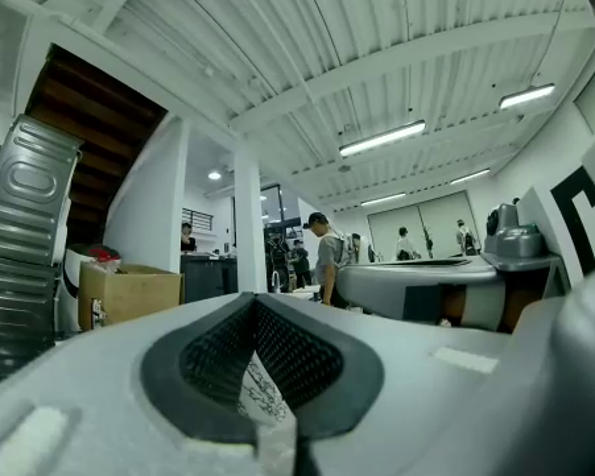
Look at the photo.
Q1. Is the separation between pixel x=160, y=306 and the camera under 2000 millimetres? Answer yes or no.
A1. yes

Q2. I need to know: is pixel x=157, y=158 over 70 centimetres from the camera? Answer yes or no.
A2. yes

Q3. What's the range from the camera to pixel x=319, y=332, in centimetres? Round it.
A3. around 7 centimetres

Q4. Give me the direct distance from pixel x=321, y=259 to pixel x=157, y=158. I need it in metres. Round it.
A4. around 1.98 metres

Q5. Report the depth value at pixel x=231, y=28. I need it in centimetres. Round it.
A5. around 92 centimetres

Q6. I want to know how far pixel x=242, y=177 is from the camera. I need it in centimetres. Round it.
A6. around 220 centimetres

